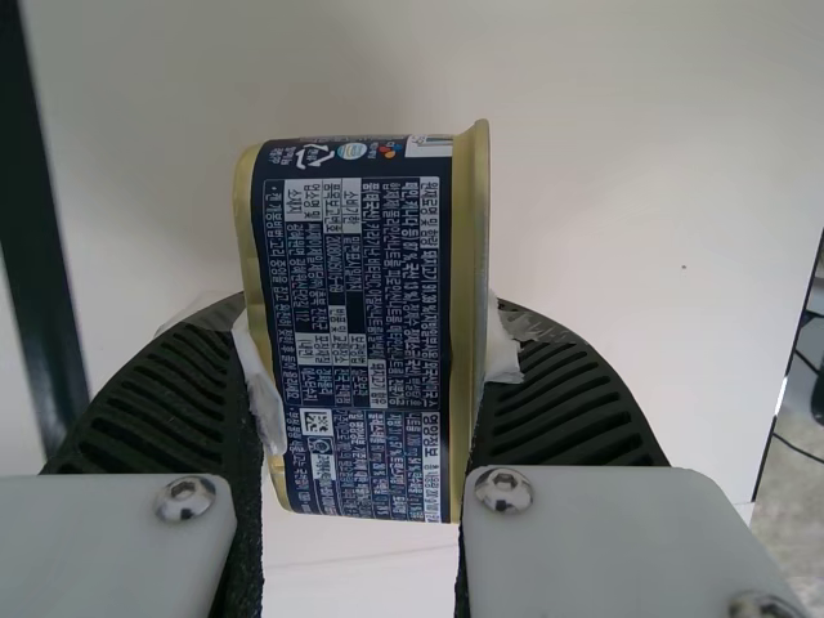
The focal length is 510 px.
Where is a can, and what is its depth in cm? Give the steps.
Location: (365, 228)
Opposite edges: (249, 321), (484, 321)
Size in pixels = 484 - 249 = 235 px
True size ≈ 4.5 cm
Depth = focal length · true size / size in pixels = 510 · 4.5 / 235 = 9.8 cm
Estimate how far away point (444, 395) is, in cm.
10.1
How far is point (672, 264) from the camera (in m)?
0.22
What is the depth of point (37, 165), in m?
0.16
